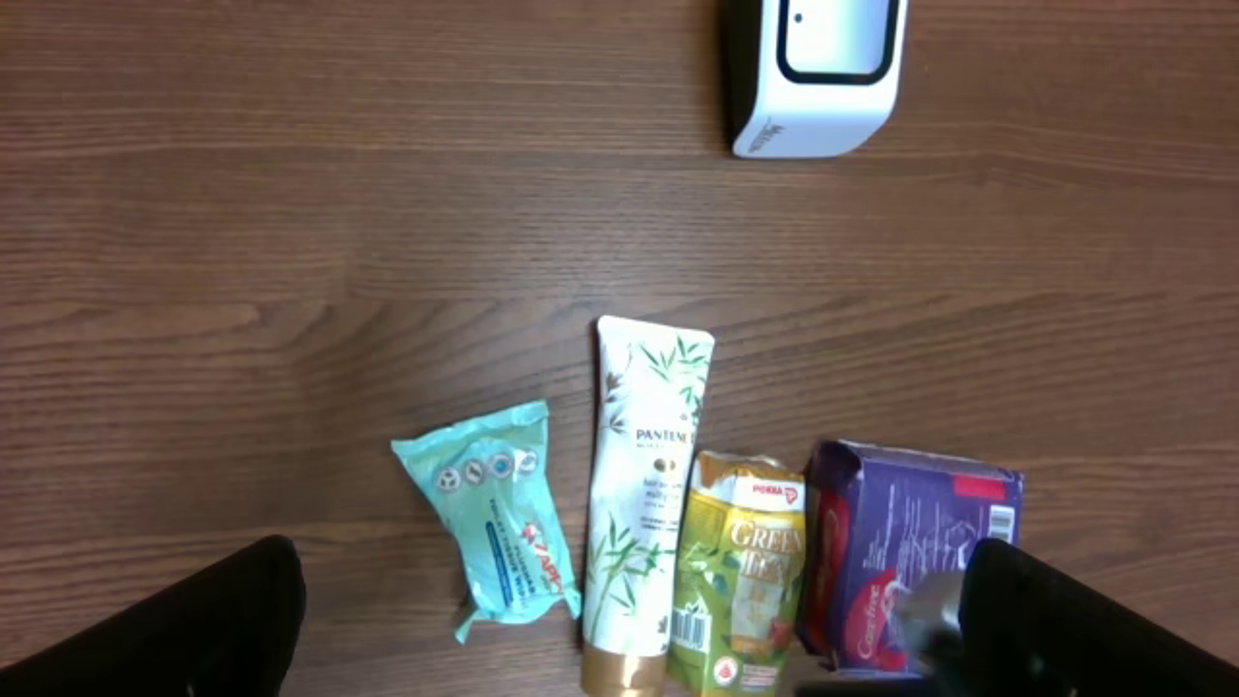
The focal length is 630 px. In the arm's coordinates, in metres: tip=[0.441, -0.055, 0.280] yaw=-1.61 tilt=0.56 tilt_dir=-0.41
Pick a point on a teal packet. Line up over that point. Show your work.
Teal packet: pixel (475, 463)
Spot straight below the gripper: (513, 436)
Offset right in the image ≈ -0.020 m
Offset up in the image ≈ -0.014 m
Image right, in the arm's axes = (cos(yaw), sin(yaw)) = (cos(-1.61), sin(-1.61)) = (-0.039, -0.999)
Image up, in the arm's axes = (-sin(yaw), cos(yaw)) = (0.999, -0.039)
Move = offset right · image right + offset up · image up = -0.020 · (-0.039, -0.999) + (-0.014) · (0.999, -0.039) = (-0.013, 0.021) m
Goal = tip + move = (0.441, -0.055) + (-0.013, 0.021) = (0.428, -0.034) m
Distance to move = √((-0.013)² + 0.021²) = 0.025 m
Lined up before moving (within 0.02 m)? 0.025 ≥ 0.02, so no
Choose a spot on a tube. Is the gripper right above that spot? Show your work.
Tube: pixel (651, 355)
Spot straight below the gripper: (513, 436)
Offset right in the image ≈ 0.080 m
Offset up in the image ≈ 0.048 m
Image right, in the arm's axes = (cos(yaw), sin(yaw)) = (cos(-1.61), sin(-1.61)) = (-0.039, -0.999)
Image up, in the arm's axes = (-sin(yaw), cos(yaw)) = (0.999, -0.039)
Move = offset right · image right + offset up · image up = 0.080 · (-0.039, -0.999) + 0.048 · (0.999, -0.039) = (0.045, -0.082) m
Goal = tip + move = (0.441, -0.055) + (0.045, -0.082) = (0.486, -0.137) m
Distance to move = √(0.045² + (-0.082)²) = 0.094 m
Lined up (within 0.02 m)? 0.094 ≥ 0.02, so no
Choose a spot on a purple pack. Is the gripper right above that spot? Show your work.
Purple pack: pixel (905, 506)
Spot straight below the gripper: (513, 436)
Offset right in the image ≈ 0.225 m
Offset up in the image ≈ -0.038 m
Image right, in the arm's axes = (cos(yaw), sin(yaw)) = (cos(-1.61), sin(-1.61)) = (-0.039, -0.999)
Image up, in the arm's axes = (-sin(yaw), cos(yaw)) = (0.999, -0.039)
Move = offset right · image right + offset up · image up = 0.225 · (-0.039, -0.999) + (-0.038) · (0.999, -0.039) = (-0.047, -0.223) m
Goal = tip + move = (0.441, -0.055) + (-0.047, -0.223) = (0.394, -0.278) m
Distance to move = √((-0.047)² + (-0.223)²) = 0.228 m
Lined up (within 0.02 m)? 0.228 ≥ 0.02, so no
